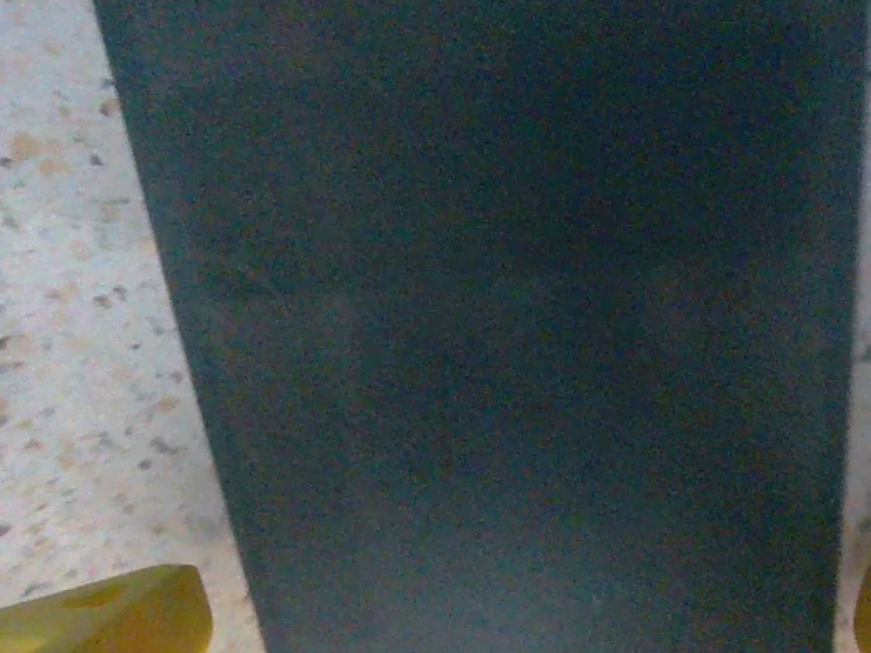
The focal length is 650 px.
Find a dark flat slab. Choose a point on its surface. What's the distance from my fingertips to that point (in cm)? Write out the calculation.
Where the fingertips would meet: at (530, 598), depth ≈ 9.3 cm
Dark flat slab: at (518, 317), depth ≈ 8.7 cm
Ahead = object depth - fingertip depth = 8.7 - 9.3 = -0.6 cm
Right of the fingertips ≈ -0.2 cm
Down from the fingertips ≈ -4.0 cm
Straight-line distance = sqrt(ahead^2 + right^2 + down^2) = sqrt((-0.6)^2 + (-0.2)^2 + (-4.0)^2) = 4.0 cm
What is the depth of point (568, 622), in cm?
10.1
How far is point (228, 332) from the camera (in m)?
0.092
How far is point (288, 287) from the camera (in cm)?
8.9
